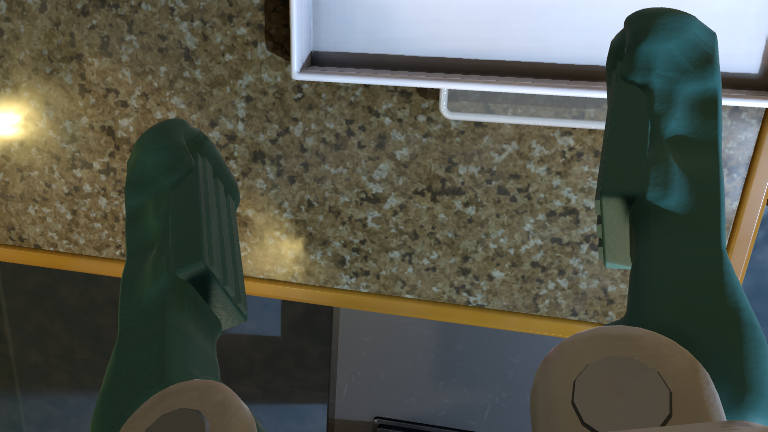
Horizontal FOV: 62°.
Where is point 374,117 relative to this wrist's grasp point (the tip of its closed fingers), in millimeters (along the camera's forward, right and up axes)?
(243, -9, 37)

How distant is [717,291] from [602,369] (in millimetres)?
17

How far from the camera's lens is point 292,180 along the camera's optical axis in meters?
0.386

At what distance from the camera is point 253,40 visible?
360 mm

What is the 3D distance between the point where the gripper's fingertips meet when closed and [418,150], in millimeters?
247

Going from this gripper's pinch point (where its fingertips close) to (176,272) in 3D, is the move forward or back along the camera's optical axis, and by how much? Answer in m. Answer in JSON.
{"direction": "back", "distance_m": 0.025}

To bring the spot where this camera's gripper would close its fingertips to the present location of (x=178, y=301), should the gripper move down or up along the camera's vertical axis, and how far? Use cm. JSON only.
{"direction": "down", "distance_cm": 3.2}

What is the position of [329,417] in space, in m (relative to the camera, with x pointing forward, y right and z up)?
(1.085, -0.093, -0.343)

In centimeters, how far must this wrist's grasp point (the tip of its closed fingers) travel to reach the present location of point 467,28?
23.2

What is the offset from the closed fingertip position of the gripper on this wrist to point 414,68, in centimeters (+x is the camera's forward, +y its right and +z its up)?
(22.6, 1.3, 6.1)

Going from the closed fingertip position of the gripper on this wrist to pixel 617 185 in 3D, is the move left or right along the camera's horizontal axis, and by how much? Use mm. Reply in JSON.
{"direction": "right", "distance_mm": 27}

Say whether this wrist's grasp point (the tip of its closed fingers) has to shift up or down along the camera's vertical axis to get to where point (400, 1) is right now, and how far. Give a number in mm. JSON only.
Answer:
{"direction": "up", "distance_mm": 94}

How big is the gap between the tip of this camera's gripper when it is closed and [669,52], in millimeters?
47

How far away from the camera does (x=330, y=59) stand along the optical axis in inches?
13.88

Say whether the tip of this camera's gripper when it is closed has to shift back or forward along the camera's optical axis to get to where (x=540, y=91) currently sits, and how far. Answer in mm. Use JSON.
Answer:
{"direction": "forward", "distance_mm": 194}

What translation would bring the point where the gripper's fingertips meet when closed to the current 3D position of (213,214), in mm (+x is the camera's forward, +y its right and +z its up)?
(-13, -33, -19)

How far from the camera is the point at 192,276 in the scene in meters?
0.097

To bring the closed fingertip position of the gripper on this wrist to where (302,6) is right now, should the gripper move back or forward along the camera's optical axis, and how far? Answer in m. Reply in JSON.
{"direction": "forward", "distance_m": 0.208}

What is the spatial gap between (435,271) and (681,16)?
30.2cm

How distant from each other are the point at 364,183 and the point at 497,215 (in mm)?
81
